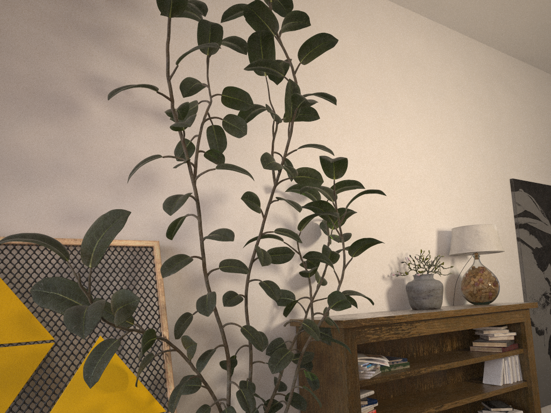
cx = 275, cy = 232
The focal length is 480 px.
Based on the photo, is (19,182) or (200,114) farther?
(200,114)

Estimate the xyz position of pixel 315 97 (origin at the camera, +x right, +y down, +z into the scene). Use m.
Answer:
(0.26, -0.89, 3.13)

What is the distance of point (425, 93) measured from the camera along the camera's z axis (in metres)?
3.83

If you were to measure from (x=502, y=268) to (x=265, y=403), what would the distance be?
2.80m

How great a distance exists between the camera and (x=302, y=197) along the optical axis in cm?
295

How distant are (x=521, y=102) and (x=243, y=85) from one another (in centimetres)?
327

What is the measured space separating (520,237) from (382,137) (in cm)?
181

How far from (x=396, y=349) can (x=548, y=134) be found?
10.6ft

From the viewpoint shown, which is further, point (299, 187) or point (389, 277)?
point (389, 277)

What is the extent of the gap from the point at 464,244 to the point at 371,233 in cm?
76

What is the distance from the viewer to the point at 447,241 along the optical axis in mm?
3727

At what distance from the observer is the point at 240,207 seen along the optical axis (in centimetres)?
268

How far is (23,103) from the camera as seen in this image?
211cm

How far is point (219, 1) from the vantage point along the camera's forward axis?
2789mm

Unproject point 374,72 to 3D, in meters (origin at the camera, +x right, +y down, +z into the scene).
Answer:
(0.73, -1.18, 3.50)

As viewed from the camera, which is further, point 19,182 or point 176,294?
point 176,294

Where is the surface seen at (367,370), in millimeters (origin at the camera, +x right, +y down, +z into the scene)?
(494, 736, 2549)

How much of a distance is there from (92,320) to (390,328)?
172 centimetres

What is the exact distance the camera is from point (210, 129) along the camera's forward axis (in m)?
2.10

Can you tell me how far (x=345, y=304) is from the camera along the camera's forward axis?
85.7 inches

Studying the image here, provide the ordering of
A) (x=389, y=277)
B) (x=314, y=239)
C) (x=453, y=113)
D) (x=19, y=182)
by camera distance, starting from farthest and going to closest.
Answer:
(x=453, y=113), (x=389, y=277), (x=314, y=239), (x=19, y=182)

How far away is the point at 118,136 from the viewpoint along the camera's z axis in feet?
7.66

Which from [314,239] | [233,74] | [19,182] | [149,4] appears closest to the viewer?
[19,182]
